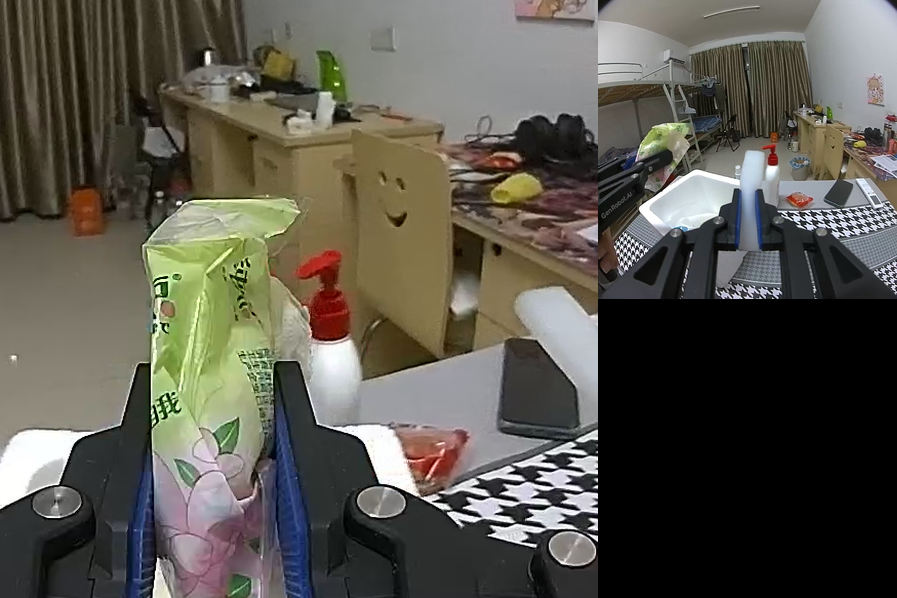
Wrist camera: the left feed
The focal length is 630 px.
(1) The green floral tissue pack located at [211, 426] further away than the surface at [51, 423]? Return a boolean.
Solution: False
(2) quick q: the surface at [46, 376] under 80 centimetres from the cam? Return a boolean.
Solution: False
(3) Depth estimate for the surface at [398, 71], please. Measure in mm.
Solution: 2131 millimetres
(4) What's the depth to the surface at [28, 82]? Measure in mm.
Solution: 3091 millimetres
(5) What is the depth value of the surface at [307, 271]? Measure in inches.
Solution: 13.7 inches
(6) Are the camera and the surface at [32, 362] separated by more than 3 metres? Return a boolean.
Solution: False
